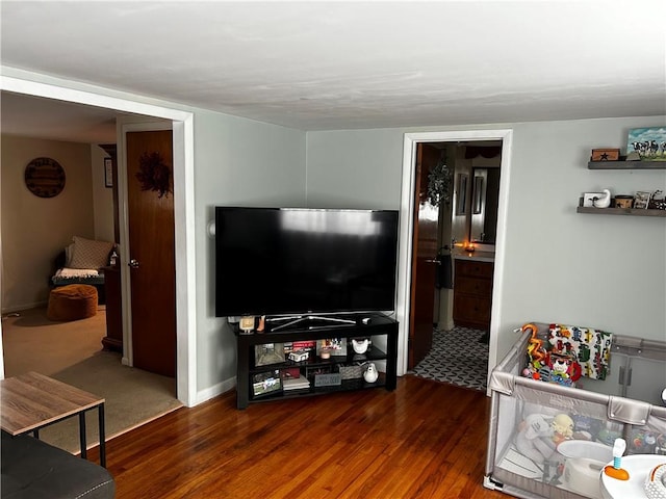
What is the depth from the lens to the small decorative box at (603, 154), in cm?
345.3
